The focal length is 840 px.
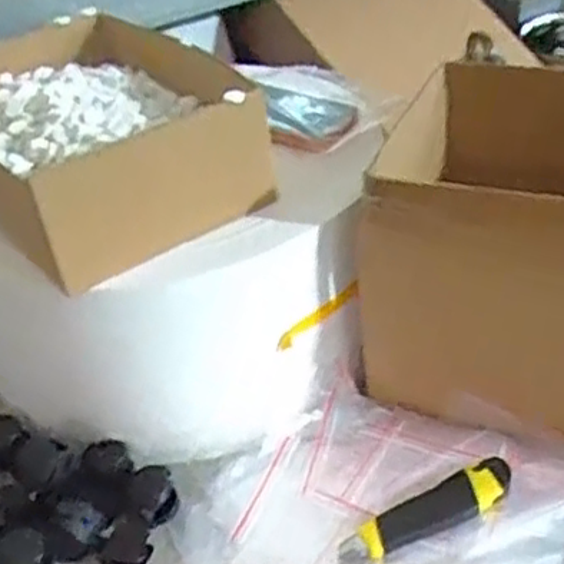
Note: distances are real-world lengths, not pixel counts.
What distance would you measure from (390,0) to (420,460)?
628mm

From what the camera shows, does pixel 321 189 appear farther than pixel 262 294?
Yes

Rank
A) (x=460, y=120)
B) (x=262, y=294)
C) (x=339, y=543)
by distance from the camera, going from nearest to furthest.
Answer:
(x=339, y=543)
(x=262, y=294)
(x=460, y=120)

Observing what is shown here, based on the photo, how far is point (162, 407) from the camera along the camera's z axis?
748 mm

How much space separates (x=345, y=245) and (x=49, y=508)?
0.328 metres

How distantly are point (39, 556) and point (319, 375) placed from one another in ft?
0.938

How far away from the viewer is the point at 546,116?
32.68 inches

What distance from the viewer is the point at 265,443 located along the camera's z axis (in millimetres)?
754

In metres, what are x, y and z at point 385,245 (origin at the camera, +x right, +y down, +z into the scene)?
(0.086, -0.030, 0.695)

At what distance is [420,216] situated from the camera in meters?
0.660

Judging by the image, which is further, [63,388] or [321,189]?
[321,189]

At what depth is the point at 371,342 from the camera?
75.8 cm

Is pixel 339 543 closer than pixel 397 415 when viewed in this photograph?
Yes

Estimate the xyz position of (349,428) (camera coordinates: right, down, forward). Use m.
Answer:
(0.062, 0.133, 0.751)

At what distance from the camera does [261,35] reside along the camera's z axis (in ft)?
3.652

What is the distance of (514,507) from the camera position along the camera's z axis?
66.0 cm

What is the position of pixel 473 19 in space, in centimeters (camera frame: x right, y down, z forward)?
(25.0, -34.1, 111.1)

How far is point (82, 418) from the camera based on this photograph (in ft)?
2.518

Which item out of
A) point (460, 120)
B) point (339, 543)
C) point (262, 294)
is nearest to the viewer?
point (339, 543)

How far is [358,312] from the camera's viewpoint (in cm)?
74.8

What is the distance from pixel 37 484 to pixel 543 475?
1.390ft

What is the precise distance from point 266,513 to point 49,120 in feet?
1.240

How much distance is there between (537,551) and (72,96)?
1.809 feet
